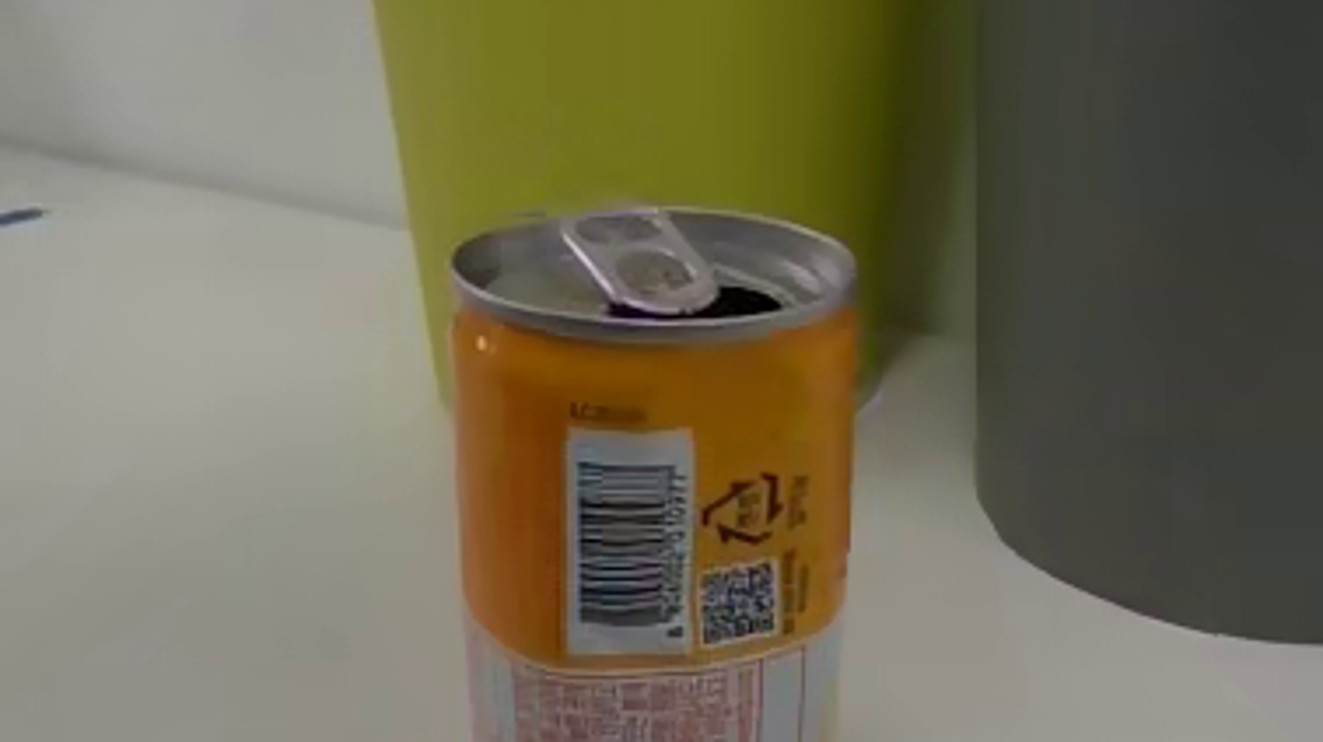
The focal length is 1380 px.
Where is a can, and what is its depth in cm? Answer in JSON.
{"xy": [652, 477], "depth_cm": 15.8}
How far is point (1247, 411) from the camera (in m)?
0.33
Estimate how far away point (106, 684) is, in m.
0.32
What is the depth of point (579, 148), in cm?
40.1
